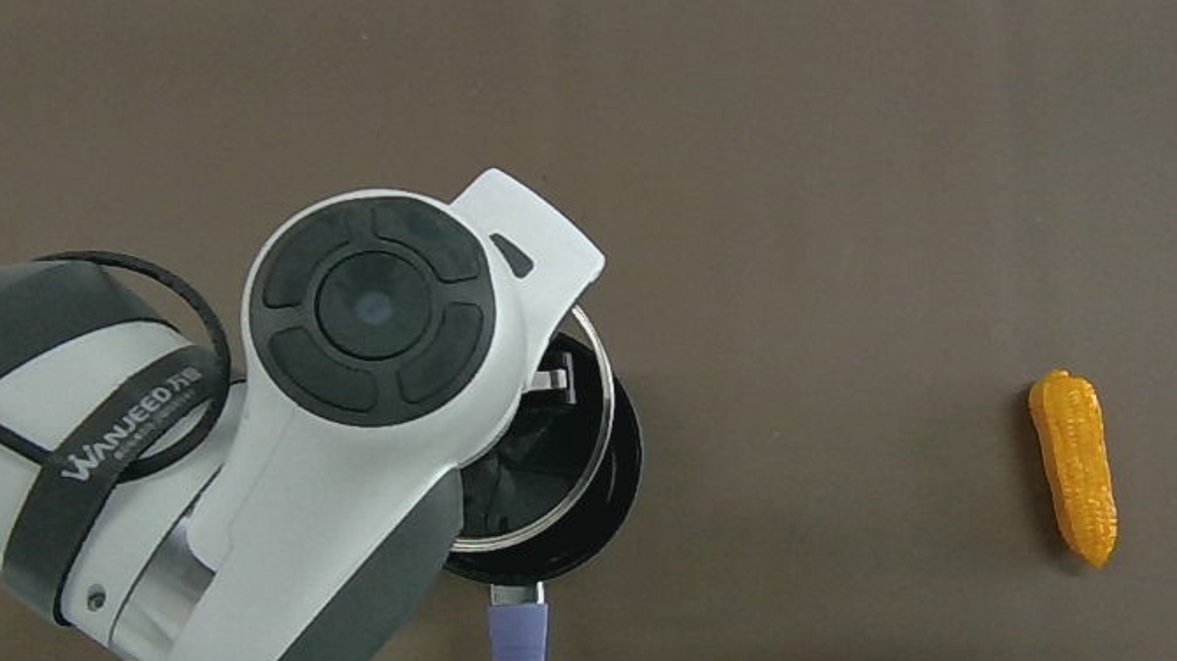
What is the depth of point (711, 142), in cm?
91.3
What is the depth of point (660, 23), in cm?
92.5
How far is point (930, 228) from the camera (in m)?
0.899
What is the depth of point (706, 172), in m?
0.905
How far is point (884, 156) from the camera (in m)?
0.911
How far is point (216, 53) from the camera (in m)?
0.920
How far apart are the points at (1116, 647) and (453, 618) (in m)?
0.474
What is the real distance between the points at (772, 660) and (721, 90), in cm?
42.8
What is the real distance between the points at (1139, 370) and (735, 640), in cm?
36.1
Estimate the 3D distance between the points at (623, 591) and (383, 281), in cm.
55.8
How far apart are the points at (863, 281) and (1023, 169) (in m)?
0.150
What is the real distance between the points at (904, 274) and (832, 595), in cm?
24.4
